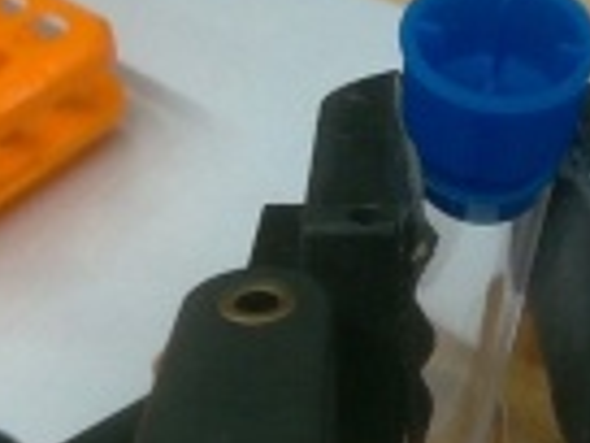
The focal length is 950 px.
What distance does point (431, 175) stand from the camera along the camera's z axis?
0.269ft

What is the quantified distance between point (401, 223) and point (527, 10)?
0.069 ft

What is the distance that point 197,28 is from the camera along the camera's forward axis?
37.9 cm

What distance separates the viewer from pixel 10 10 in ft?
1.056

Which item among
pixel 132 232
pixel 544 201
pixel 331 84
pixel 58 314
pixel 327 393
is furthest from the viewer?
pixel 331 84

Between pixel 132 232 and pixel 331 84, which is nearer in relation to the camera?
pixel 132 232

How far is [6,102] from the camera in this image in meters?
0.284

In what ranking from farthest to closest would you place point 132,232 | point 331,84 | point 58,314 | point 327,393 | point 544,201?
1. point 331,84
2. point 132,232
3. point 58,314
4. point 544,201
5. point 327,393

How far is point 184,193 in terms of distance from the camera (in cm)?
31.6

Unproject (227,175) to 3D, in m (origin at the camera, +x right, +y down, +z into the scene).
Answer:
(-0.022, -0.016, 0.320)

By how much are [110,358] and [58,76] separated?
0.086 meters

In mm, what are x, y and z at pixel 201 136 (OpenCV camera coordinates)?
(-32, -30, 335)

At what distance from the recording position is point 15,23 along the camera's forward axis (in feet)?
1.022

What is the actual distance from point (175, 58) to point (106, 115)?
0.187ft

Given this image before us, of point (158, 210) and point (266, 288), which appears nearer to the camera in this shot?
point (266, 288)

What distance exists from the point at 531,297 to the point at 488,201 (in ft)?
0.051

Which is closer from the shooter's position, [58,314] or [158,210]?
[58,314]

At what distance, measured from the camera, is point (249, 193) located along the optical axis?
0.312 metres

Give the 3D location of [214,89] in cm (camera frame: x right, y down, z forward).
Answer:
(-2.9, -5.0, 35.2)

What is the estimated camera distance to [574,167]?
0.083 m

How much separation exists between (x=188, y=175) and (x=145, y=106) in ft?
0.141

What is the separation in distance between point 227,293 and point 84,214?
25.1cm

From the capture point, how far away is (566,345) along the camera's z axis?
0.085 meters
